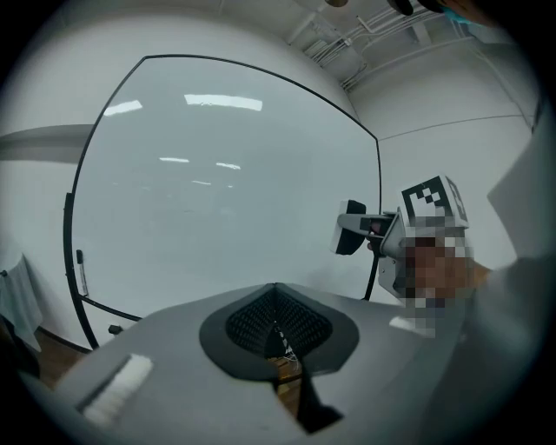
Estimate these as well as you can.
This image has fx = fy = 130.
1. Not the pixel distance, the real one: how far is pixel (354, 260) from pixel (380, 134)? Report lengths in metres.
About 1.409 m.
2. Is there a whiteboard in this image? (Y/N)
Y.
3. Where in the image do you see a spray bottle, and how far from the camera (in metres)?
Not in this picture.
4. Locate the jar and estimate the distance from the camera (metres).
No jar visible.
